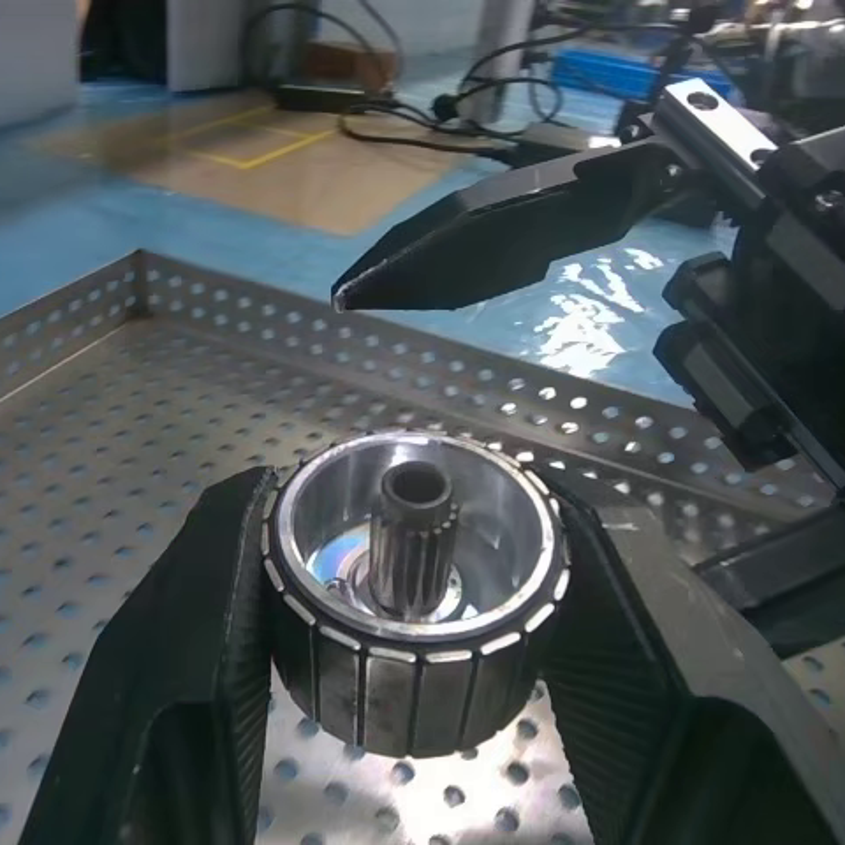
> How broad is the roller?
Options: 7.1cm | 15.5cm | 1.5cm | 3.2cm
3.2cm
